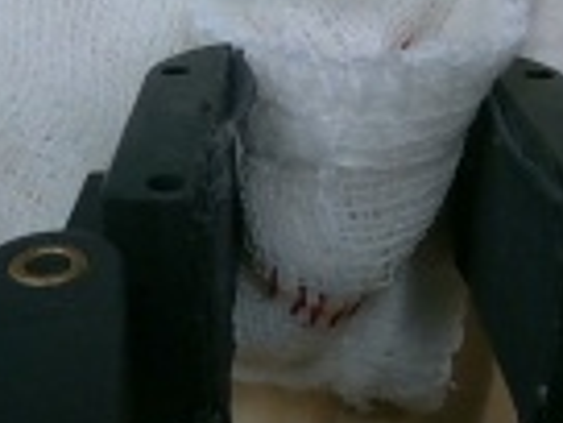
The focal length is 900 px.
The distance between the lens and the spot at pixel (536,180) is 3.1 inches.
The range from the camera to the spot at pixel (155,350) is 3.0 inches.
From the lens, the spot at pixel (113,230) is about 2.9 inches away.
